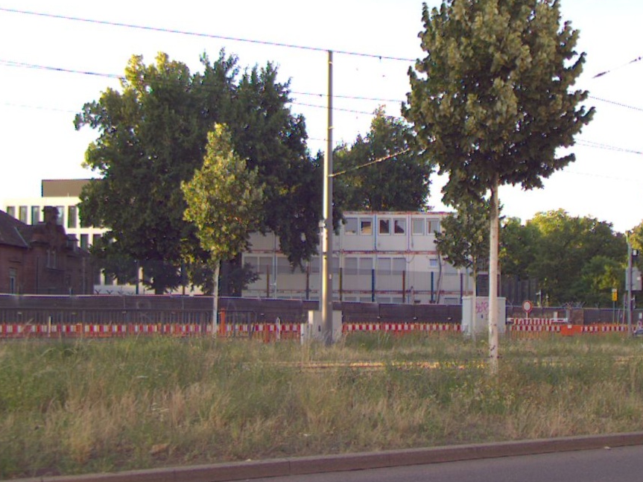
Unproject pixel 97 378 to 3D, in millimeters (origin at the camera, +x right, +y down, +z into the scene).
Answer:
(-2665, 1566, 8628)

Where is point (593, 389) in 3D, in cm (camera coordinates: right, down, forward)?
(394, 206, 1053)

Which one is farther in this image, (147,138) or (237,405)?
(147,138)

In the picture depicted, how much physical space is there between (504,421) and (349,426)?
6.31 ft

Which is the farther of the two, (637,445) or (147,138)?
(147,138)

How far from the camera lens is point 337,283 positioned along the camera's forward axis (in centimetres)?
5397

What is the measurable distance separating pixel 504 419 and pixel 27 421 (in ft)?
17.1

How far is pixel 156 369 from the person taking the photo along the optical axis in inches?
366

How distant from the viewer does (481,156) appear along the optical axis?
10.3 metres

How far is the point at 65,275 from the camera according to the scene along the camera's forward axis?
6937 cm

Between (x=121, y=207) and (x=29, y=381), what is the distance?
170ft

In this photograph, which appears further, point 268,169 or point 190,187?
point 268,169

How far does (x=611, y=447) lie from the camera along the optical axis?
751 cm

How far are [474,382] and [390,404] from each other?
1.50 metres

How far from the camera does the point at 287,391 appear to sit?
9501mm

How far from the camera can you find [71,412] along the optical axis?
7.47 m

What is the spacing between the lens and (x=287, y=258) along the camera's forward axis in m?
54.2

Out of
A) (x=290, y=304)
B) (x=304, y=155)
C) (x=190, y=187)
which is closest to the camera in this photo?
(x=190, y=187)

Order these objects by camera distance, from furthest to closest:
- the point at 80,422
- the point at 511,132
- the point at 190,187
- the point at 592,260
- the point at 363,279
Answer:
the point at 592,260 > the point at 363,279 > the point at 190,187 > the point at 511,132 > the point at 80,422

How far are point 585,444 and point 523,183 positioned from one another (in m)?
4.26

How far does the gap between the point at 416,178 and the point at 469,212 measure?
37.6 metres

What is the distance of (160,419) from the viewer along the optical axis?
7.18 metres

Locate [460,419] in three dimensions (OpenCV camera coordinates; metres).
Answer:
(1.60, 1.98, 8.38)
